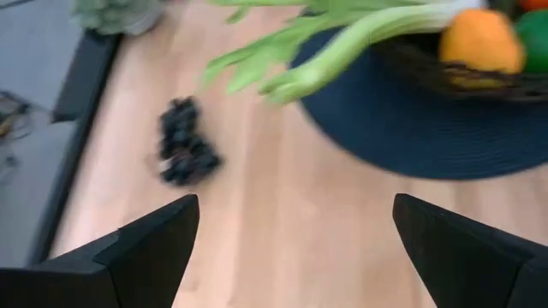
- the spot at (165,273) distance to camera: 79 millimeters
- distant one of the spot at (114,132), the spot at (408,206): The spot at (114,132)
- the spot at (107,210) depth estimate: 411 millimeters
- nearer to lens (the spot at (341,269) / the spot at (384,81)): The spot at (341,269)
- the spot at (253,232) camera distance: 330 millimeters
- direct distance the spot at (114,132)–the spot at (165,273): 462 millimeters
